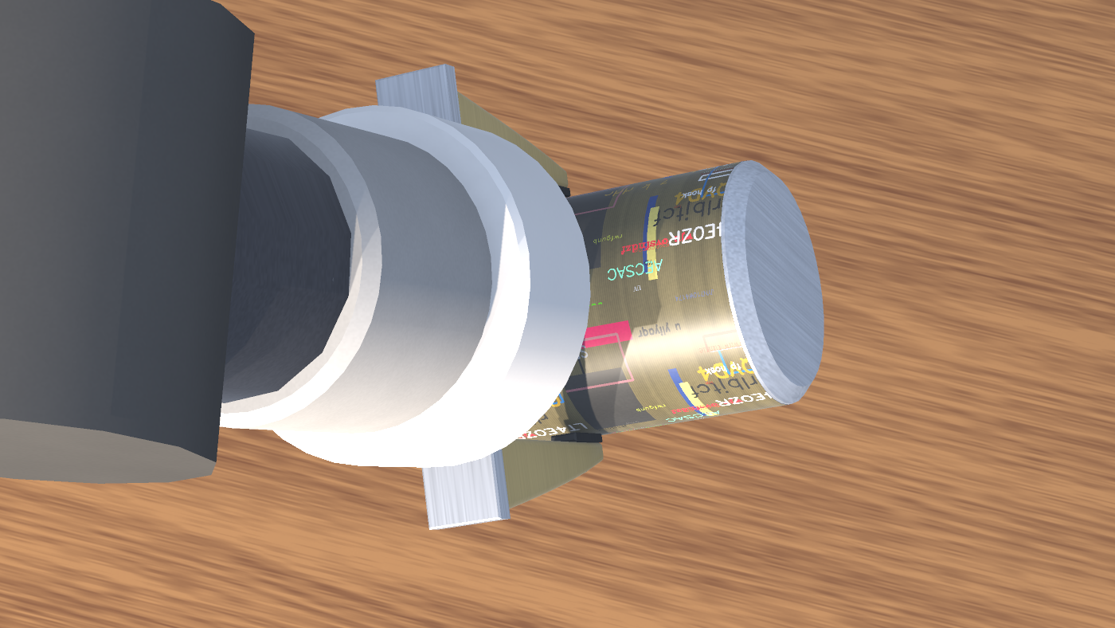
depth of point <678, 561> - 34.1 inches.
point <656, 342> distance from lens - 26.4 inches.
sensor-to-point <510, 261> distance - 23.0 inches.
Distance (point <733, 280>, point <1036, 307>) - 9.9 inches.
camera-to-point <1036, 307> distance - 34.7 inches.
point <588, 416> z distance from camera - 27.2 inches.
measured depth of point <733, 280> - 26.0 inches.
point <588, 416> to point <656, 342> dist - 1.4 inches.
